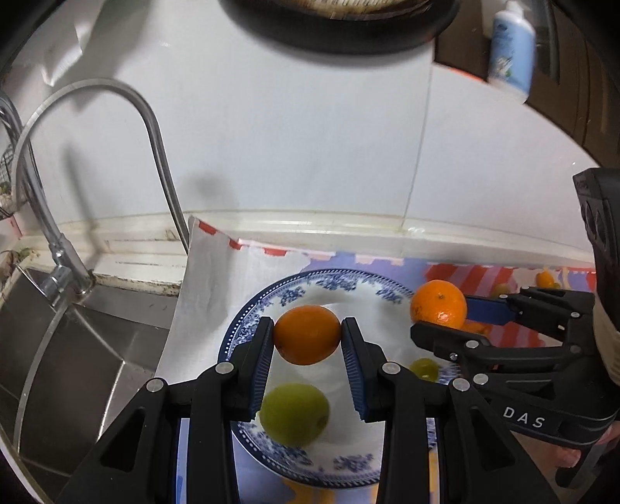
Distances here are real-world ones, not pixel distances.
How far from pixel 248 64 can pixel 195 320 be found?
0.245 meters

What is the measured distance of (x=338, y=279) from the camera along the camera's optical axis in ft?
0.861

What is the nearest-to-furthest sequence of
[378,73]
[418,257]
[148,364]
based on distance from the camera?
[378,73]
[148,364]
[418,257]

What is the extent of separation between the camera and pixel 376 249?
284mm

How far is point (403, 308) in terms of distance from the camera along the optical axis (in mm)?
234

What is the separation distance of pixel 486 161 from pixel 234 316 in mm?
331

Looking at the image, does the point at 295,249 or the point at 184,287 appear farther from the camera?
the point at 295,249

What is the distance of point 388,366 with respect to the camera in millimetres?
76

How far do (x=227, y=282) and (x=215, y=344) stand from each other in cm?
6.8

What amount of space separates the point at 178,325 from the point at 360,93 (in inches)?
10.45

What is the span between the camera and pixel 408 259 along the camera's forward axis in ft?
0.935

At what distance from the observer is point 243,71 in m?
0.166

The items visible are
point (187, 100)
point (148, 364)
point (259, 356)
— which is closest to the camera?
point (259, 356)

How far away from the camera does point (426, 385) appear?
67mm

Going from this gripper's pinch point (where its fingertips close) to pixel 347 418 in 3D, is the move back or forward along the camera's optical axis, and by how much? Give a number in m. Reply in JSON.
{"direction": "forward", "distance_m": 0.030}

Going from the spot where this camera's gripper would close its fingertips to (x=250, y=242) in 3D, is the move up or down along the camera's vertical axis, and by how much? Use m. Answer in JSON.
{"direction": "up", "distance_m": 0.059}

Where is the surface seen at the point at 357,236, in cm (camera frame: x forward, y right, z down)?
(27.5, 6.0, -3.2)

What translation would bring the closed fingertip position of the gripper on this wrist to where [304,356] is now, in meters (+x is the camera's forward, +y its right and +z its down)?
(-0.026, -0.001, 0.008)

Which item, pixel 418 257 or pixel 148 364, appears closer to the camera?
pixel 148 364

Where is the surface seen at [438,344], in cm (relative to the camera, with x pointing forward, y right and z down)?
(11.6, 7.5, 4.6)

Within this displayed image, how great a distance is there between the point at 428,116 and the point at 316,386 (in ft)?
0.905

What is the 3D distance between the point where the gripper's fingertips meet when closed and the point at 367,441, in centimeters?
11.3

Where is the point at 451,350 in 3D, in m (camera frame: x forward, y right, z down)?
(0.104, 0.077, 0.046)

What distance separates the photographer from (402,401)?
5.9cm

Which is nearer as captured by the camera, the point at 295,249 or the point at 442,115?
the point at 442,115

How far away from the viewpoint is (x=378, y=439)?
143 mm

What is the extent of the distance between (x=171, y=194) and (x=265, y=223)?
0.134 m
